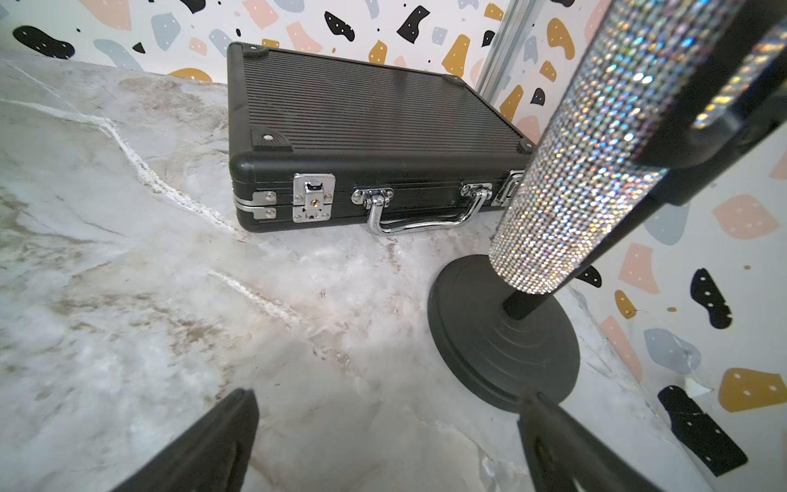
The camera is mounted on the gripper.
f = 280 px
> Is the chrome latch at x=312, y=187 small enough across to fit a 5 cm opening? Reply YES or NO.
YES
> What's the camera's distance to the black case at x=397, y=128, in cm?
It's roughly 24.3 cm from the lens.
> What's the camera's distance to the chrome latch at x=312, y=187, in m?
0.191 m.
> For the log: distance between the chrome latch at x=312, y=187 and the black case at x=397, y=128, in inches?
That's roughly 3.9 in.
